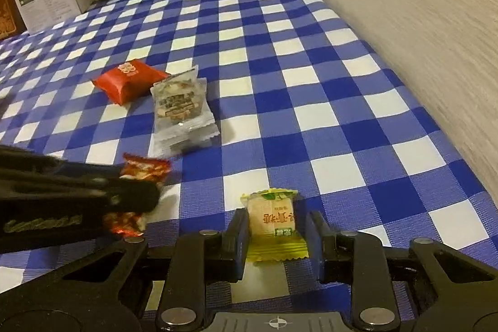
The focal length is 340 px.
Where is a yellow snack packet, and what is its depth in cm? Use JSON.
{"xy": [277, 239], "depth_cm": 14.5}
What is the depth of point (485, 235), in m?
0.153
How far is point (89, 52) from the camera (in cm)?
38.7
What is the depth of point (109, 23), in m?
0.457
